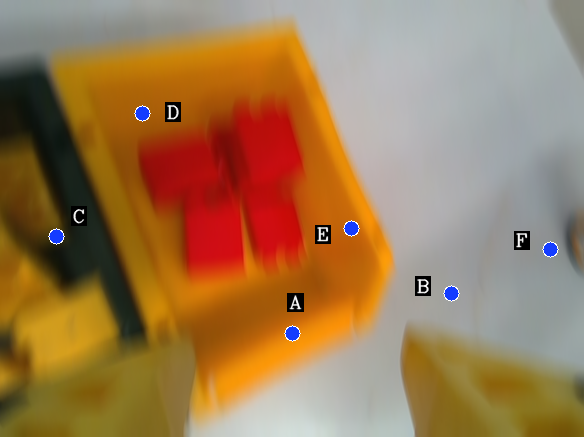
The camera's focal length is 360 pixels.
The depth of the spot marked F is 34.3 cm.
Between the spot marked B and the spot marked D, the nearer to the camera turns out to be the spot marked D.
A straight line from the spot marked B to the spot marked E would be 15.0 cm long.
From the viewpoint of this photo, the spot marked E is 19.7 cm away.
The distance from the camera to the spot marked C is 18.9 cm.
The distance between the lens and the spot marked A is 19.9 cm.
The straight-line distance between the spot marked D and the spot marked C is 8.1 cm.
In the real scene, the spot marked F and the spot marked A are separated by 29.0 cm, point to point.
